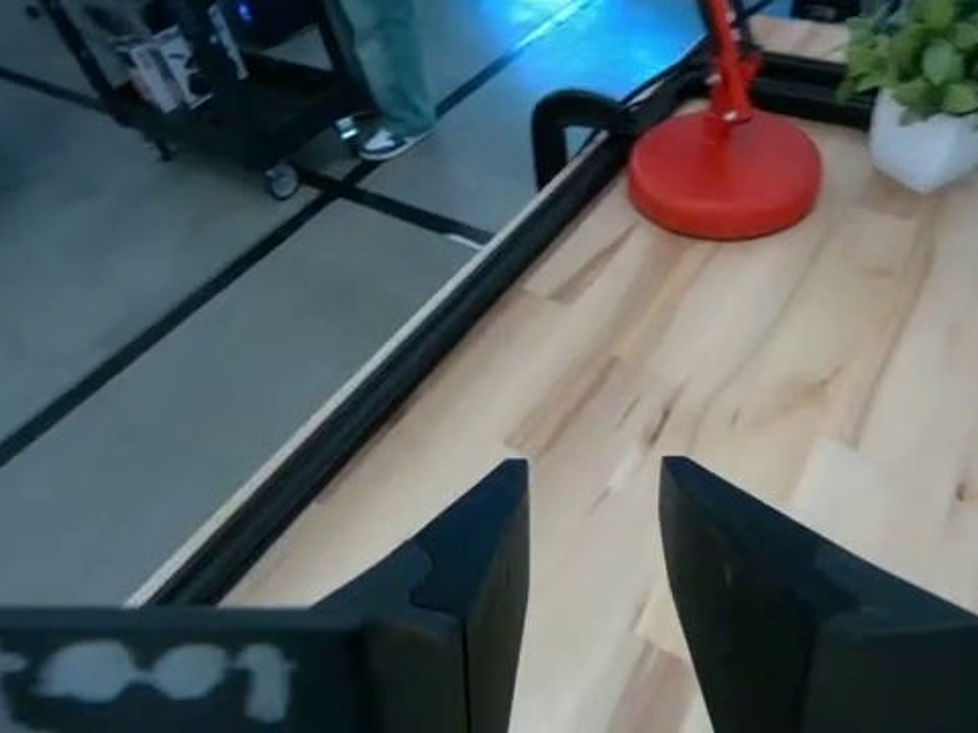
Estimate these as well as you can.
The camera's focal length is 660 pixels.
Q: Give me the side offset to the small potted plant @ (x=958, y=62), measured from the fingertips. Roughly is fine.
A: About 25 cm right, I think.
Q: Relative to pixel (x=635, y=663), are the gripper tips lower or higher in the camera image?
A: The gripper tips are higher in the camera image.
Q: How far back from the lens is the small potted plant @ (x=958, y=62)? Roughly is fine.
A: It's about 40 cm away.
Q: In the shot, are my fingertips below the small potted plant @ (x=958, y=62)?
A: Yes.
